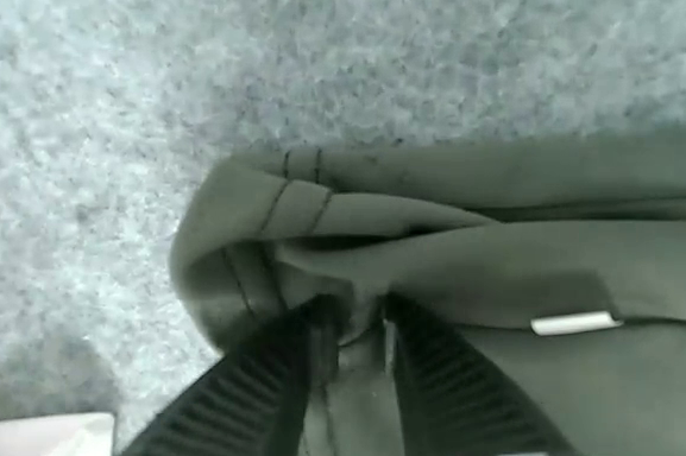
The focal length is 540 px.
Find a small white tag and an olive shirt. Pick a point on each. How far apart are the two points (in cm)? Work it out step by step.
Small white tag: pixel (574, 323), depth ≈ 12.6 cm
Olive shirt: pixel (489, 260), depth ≈ 11.8 cm
Difference across the image ≈ 2.6 cm
Depth difference = 12.6 − 11.8 = 0.8 cm
Total distance = √(difference across the image² + depth difference²) = √(2.6² + 0.8²) = 2.7 cm
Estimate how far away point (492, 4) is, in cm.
11.2
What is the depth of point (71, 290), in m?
0.135
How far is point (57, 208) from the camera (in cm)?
12.7
